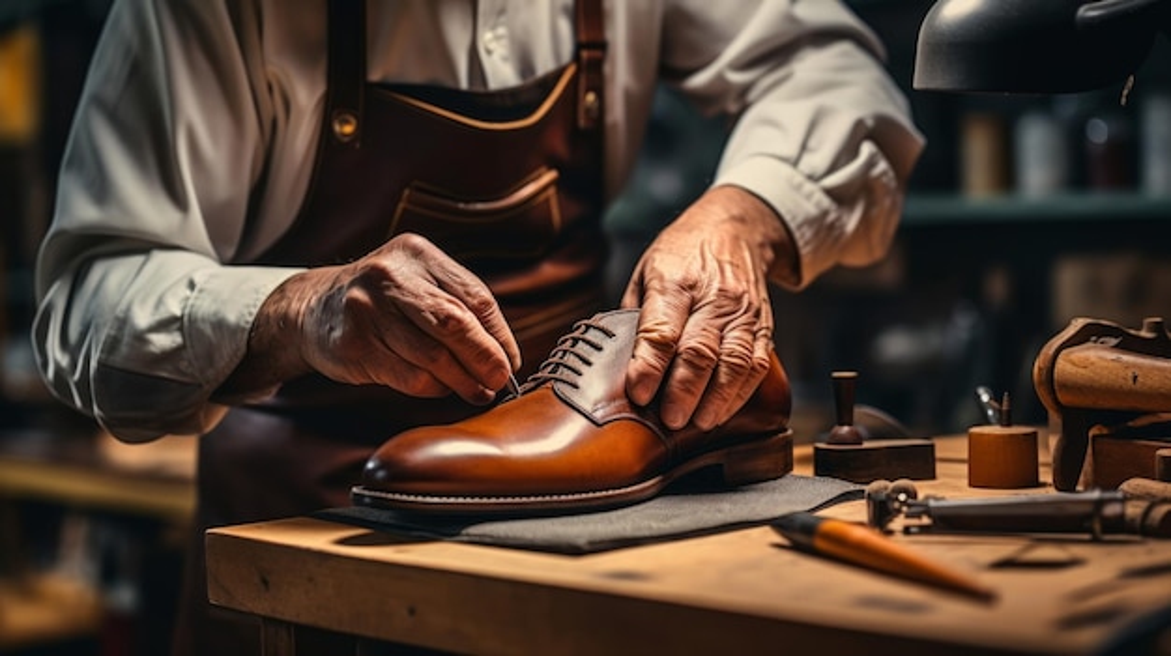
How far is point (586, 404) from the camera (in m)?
1.151
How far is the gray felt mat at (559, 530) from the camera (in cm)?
109.7
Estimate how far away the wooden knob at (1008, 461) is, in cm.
126.6
